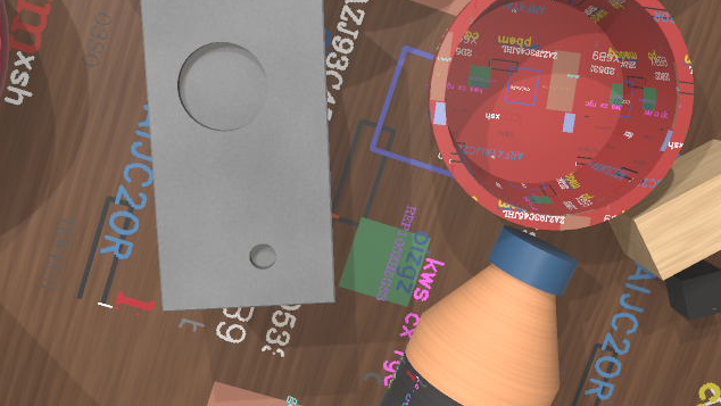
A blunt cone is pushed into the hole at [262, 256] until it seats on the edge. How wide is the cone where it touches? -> Approximately 8 mm.
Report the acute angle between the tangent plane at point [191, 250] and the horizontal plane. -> Approximately 0°.
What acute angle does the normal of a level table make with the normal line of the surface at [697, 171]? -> Approximately 90°.
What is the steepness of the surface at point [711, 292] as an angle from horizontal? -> Approximately 0°.
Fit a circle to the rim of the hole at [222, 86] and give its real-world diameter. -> Approximately 27 mm.
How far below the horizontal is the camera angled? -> Approximately 78°.
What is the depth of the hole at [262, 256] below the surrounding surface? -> Approximately 3 mm.
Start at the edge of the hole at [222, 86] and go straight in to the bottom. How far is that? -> Approximately 3 mm.
